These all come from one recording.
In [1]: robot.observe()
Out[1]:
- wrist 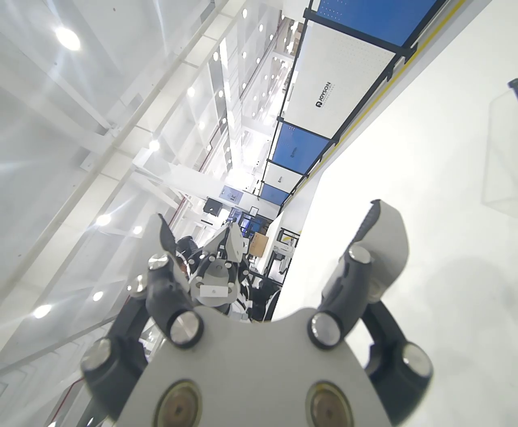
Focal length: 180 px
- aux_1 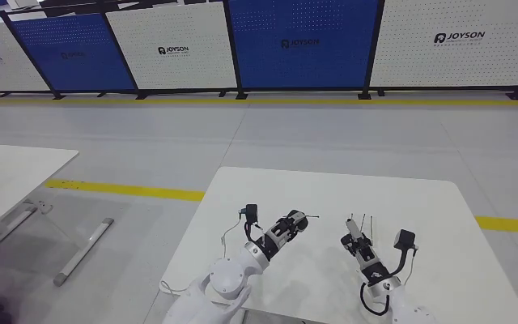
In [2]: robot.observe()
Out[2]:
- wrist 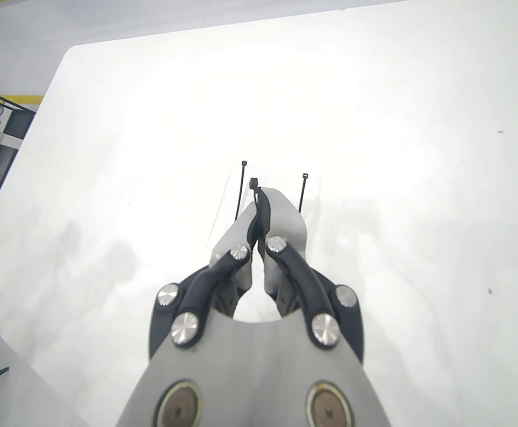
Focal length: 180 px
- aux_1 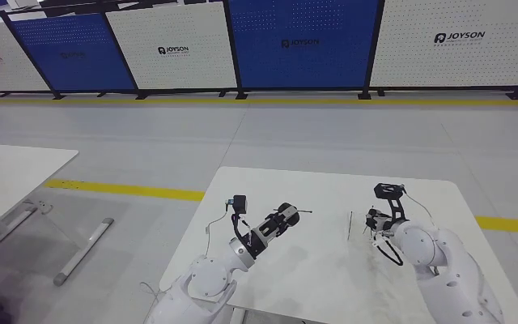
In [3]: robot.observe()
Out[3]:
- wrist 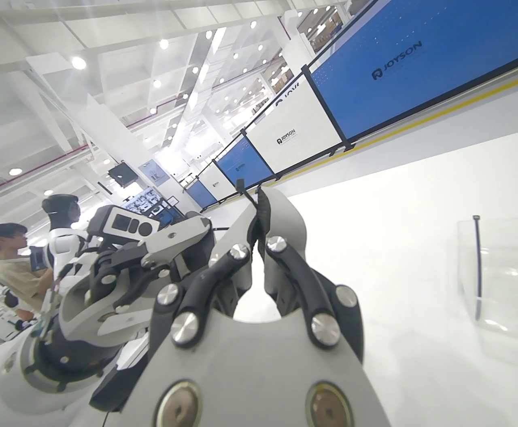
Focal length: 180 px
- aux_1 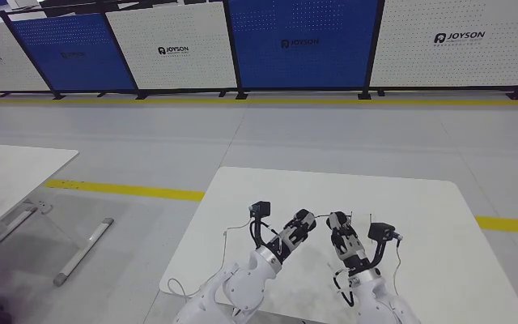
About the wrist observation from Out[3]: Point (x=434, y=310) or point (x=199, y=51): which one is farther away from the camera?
point (x=199, y=51)
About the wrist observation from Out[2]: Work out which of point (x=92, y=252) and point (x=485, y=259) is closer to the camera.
point (x=485, y=259)
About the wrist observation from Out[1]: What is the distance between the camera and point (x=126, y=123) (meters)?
about 2.9 m
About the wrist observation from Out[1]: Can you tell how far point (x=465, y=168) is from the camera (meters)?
about 0.2 m
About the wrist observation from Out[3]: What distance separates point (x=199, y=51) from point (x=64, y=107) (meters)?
about 2.9 m
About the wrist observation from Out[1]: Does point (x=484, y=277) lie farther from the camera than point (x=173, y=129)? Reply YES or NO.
NO
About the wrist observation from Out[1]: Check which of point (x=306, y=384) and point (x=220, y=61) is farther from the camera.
point (x=220, y=61)
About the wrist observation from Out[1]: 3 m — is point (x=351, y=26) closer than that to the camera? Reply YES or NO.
YES
